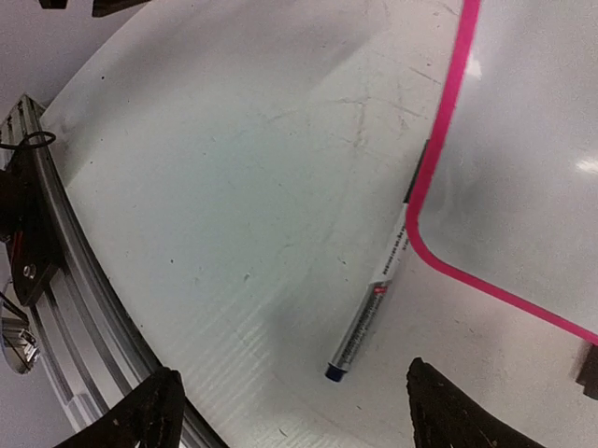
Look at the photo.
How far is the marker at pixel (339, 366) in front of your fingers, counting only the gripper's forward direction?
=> 4.3 centimeters more.
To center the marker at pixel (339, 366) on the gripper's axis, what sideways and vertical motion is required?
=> Go 2.2 centimeters right and 4.6 centimeters down.
